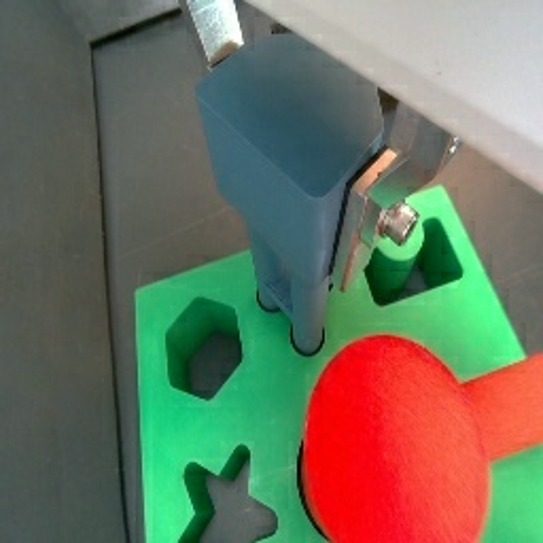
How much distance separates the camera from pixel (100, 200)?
32.3 cm
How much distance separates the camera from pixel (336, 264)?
13.7 cm
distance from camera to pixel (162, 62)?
40.0 cm
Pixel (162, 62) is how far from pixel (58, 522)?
36.5 cm
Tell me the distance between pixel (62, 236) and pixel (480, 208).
36.0 cm
